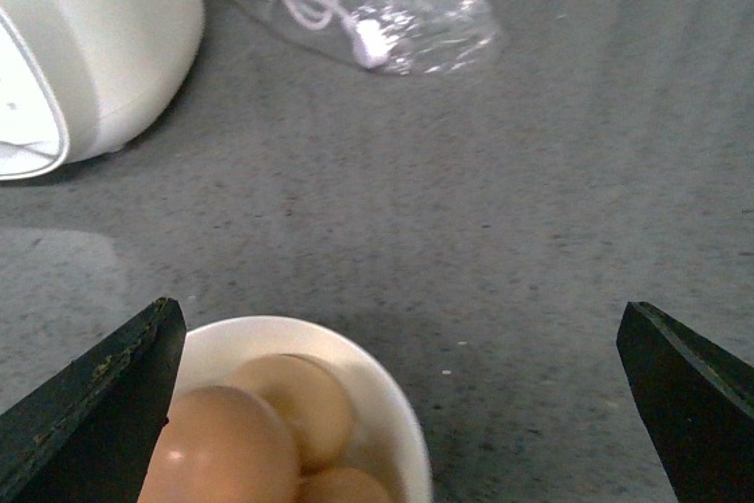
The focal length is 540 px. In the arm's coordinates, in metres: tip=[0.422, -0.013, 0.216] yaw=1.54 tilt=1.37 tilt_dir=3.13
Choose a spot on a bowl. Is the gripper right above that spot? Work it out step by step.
Bowl: at (389, 416)
Going straight down, the gripper lands at: (405, 495)
Error right in the picture ≈ -0.004 m
Error up in the picture ≈ 0.025 m
Picture right, in the arm's axes = (cos(yaw), sin(yaw)) = (cos(1.54), sin(1.54)) = (0.031, 1.000)
Picture up, in the arm's axes = (-sin(yaw), cos(yaw)) = (-1.000, 0.031)
Move = error right × picture right + error up × picture up = -0.004 × (0.031, 1.000) + 0.025 × (-1.000, 0.031) = (-0.025, -0.003) m
Target = tip + move = (0.422, -0.013) + (-0.025, -0.003) = (0.397, -0.016) m
Distance to move = √((-0.025)² + (-0.003)²) = 0.025 m
Lined up (within 0.02 m)? 0.025 ≥ 0.02, so no
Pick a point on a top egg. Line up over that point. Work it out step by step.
Top egg: at (222, 458)
Going straight down, the gripper lands at: (405, 495)
Error right in the picture ≈ -0.046 m
Error up in the picture ≈ -0.003 m
Picture right, in the arm's axes = (cos(yaw), sin(yaw)) = (cos(1.54), sin(1.54)) = (0.031, 1.000)
Picture up, in the arm's axes = (-sin(yaw), cos(yaw)) = (-1.000, 0.031)
Move = error right × picture right + error up × picture up = -0.046 × (0.031, 1.000) + (-0.003) × (-1.000, 0.031) = (0.002, -0.046) m
Target = tip + move = (0.422, -0.013) + (0.002, -0.046) = (0.424, -0.059) m
Distance to move = √(0.002² + (-0.046)²) = 0.046 m
Lined up before the move (within 0.02 m)? 0.046 ≥ 0.02, so no
